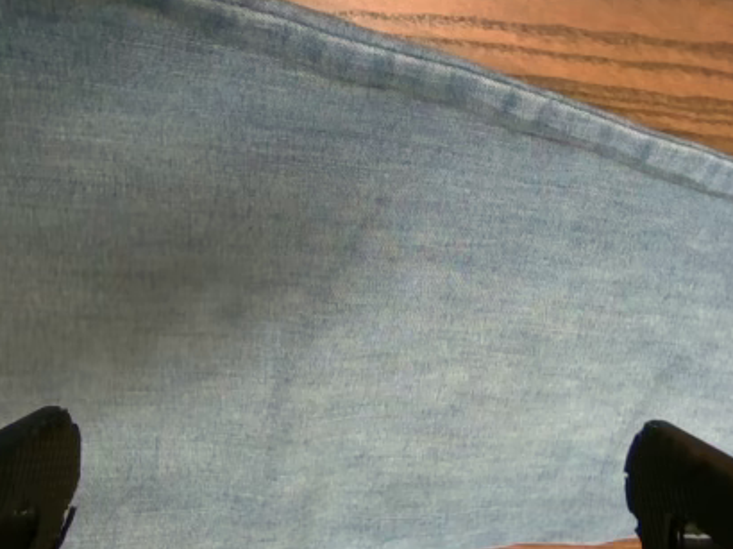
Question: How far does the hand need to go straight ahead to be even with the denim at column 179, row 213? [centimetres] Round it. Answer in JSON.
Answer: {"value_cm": 11}

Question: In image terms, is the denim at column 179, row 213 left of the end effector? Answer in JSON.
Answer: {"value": true}

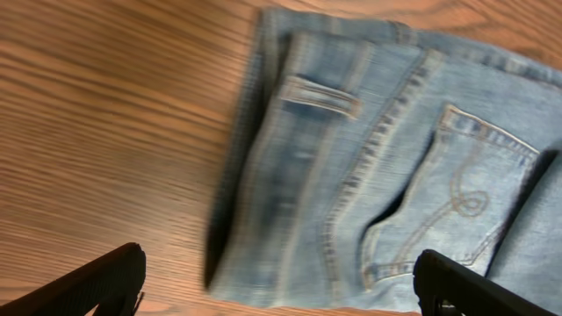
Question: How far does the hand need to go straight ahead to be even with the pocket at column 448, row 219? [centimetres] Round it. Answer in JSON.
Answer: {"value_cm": 12}

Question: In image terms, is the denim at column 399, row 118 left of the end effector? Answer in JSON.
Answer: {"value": false}

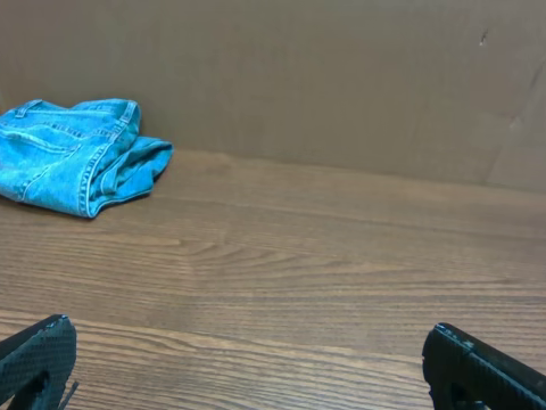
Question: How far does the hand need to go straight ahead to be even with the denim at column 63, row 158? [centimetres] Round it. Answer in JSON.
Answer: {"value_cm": 35}

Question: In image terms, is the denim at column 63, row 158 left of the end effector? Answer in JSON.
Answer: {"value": true}

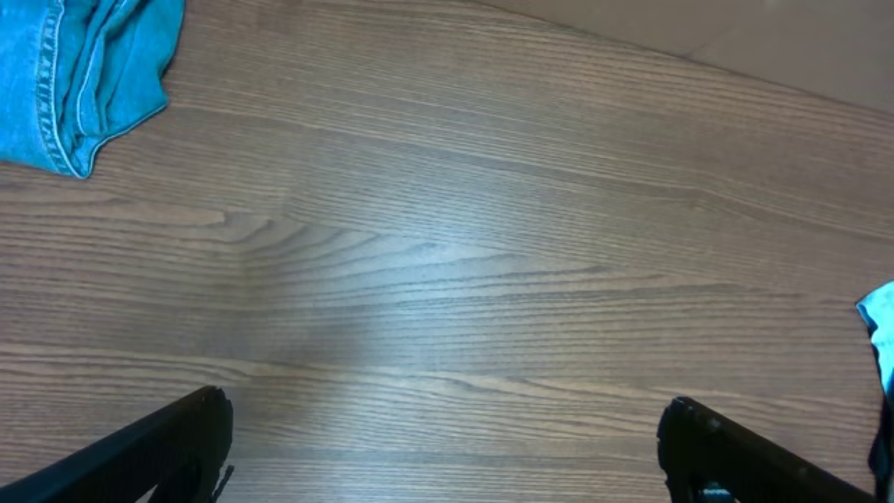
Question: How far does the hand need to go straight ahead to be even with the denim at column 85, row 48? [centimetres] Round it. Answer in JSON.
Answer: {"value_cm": 30}

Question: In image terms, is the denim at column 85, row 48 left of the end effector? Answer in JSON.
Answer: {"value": true}

